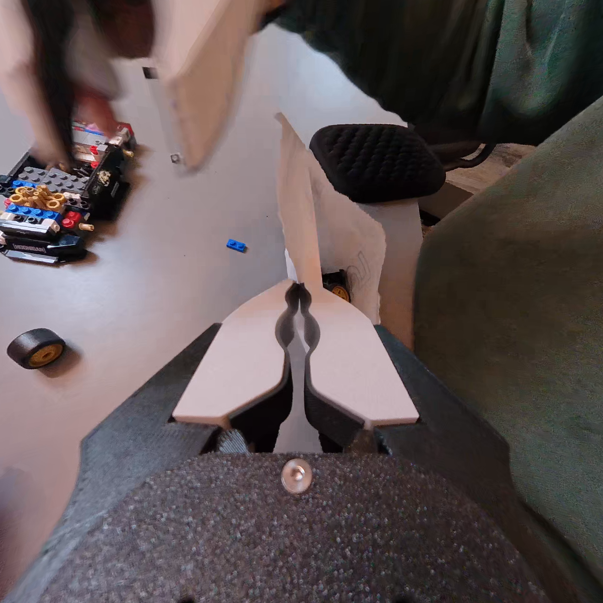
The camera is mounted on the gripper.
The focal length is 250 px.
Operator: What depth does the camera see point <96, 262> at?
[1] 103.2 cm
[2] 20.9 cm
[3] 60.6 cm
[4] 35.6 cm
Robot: [2]
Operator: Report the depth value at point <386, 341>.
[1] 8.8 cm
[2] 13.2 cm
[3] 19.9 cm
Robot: [1]
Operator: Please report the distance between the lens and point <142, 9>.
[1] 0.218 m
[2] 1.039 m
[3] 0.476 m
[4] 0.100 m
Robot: [4]
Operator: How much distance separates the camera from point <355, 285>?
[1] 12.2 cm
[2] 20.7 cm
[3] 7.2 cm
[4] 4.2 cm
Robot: [2]
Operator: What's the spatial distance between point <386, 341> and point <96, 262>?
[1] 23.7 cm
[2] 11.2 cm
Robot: [1]
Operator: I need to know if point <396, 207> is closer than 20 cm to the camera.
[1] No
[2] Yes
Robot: [1]
